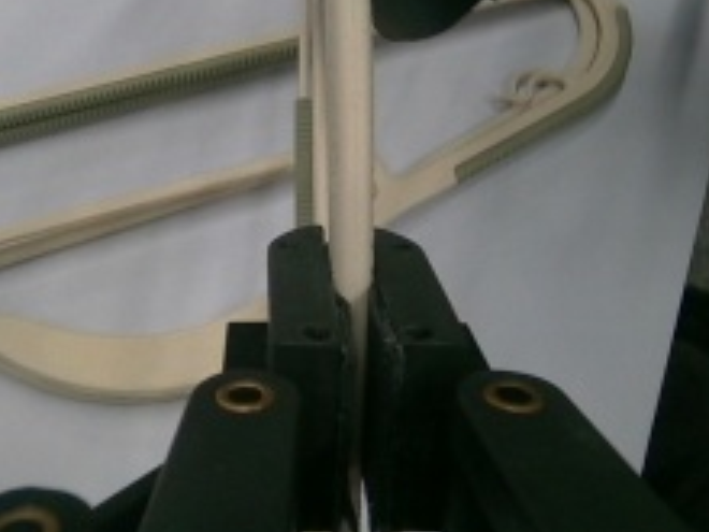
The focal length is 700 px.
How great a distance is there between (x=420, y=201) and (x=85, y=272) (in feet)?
0.387

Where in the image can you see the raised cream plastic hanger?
[343,69]

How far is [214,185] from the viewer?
24.2cm

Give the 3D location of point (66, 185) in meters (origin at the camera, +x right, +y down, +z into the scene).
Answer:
(-0.103, -0.029, 0.239)

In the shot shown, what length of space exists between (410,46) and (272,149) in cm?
8.0

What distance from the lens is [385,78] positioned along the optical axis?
0.281m

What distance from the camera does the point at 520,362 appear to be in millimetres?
228

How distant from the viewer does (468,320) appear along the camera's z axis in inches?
9.17

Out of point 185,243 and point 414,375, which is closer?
point 414,375

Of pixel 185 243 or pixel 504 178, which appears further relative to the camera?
pixel 504 178

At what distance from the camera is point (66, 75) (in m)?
0.264

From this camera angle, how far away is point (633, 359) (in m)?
0.233

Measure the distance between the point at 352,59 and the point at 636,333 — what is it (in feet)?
0.603

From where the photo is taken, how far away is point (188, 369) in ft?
0.684

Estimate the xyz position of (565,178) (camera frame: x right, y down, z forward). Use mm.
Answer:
(76, -32, 266)

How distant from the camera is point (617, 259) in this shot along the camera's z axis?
0.824 ft

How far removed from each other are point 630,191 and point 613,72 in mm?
57

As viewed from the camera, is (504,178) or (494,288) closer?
(494,288)
